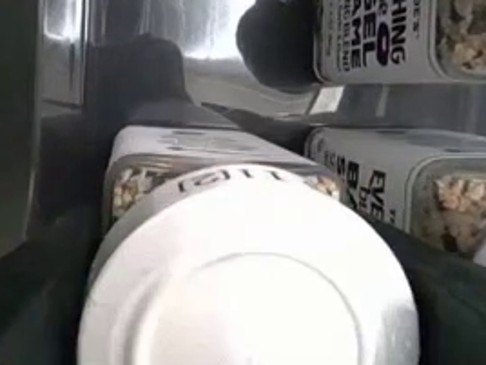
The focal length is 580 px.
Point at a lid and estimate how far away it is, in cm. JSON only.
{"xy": [249, 345], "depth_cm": 6.9}
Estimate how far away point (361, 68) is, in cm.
13.5
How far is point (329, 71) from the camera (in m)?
0.159
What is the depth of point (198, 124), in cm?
18.0
